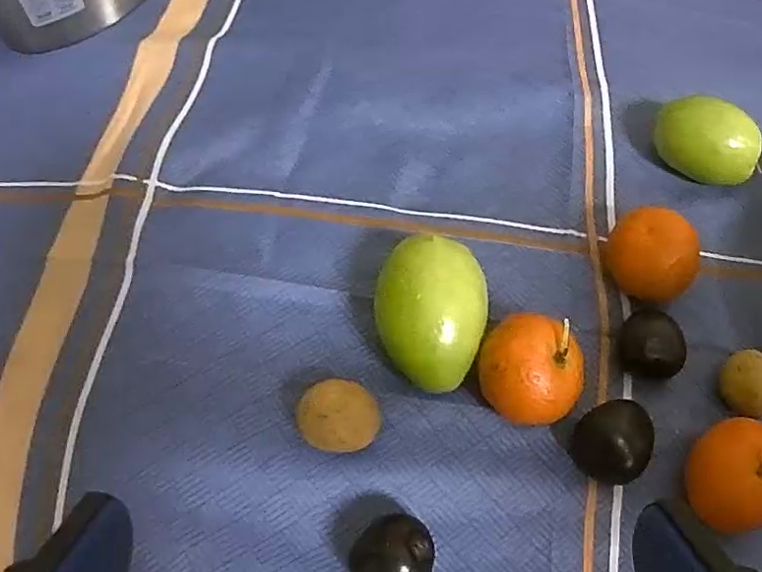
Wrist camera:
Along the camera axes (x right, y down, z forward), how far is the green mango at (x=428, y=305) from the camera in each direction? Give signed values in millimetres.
(17, -4, 189)
